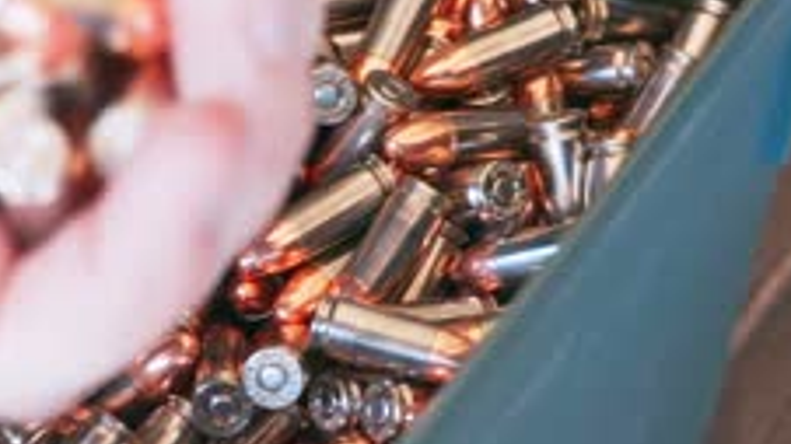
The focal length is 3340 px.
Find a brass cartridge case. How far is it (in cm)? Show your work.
Position in the image: (320, 222)
Opposite edges: (243, 270), (390, 173)
Span in pixels = √((390 − 243)² + (270 − 173)²) = 176 px
Physical span ≈ 2.8 cm
Depth = focal length × physical span ÷ span in pixels = 3340 × 2.8 ÷ 176 = 53.1 cm
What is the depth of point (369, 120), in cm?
52.7
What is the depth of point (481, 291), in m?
0.522
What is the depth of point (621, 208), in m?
0.449
